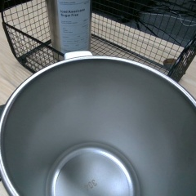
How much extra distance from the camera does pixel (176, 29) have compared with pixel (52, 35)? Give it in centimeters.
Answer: Depth-wise, pixel (176, 29) exceeds pixel (52, 35) by 136.3 centimeters.
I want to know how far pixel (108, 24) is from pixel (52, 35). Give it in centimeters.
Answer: Between pixel (108, 24) and pixel (52, 35), the distance is 23.7 centimeters.
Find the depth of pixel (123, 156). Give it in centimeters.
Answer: In this image, the depth of pixel (123, 156) is roughly 10.4 centimeters.
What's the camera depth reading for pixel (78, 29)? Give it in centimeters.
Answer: Relative to the camera, pixel (78, 29) sits at a depth of 33.2 centimeters.
